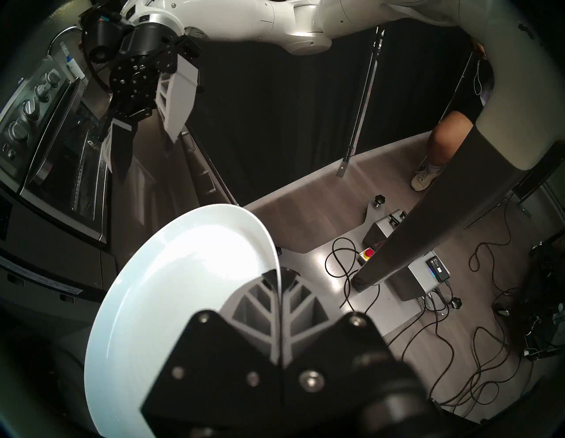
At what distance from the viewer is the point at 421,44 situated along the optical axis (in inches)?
34.25

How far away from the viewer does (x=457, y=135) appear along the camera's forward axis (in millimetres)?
916

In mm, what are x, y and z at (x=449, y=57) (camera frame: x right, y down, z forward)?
(982, -934, 984)

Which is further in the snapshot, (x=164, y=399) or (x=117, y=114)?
(x=117, y=114)

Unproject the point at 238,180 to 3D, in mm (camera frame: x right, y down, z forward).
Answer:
(-237, -209, 1183)

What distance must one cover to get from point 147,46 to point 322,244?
121.8cm

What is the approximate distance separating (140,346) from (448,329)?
1.400 m

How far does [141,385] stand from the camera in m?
0.130

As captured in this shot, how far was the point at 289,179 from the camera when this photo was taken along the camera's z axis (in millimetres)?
1395

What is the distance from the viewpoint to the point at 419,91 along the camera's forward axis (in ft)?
3.836

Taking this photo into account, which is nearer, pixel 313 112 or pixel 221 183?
pixel 313 112

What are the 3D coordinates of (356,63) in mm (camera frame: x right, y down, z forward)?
(342, -699, 884)

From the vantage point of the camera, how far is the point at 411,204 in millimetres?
1350

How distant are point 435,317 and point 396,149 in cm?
119.7

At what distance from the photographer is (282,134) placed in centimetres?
104.9

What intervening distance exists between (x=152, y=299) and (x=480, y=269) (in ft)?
5.441

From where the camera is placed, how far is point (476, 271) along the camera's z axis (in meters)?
1.117

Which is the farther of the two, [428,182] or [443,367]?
[428,182]

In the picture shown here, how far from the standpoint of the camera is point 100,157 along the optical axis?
0.487 m

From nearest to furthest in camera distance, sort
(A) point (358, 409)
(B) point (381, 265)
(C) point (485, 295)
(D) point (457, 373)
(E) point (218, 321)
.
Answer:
(A) point (358, 409) → (E) point (218, 321) → (B) point (381, 265) → (D) point (457, 373) → (C) point (485, 295)

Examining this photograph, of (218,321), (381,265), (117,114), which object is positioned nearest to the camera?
(218,321)

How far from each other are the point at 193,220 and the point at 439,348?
53.62 inches

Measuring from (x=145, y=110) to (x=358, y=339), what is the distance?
0.991ft
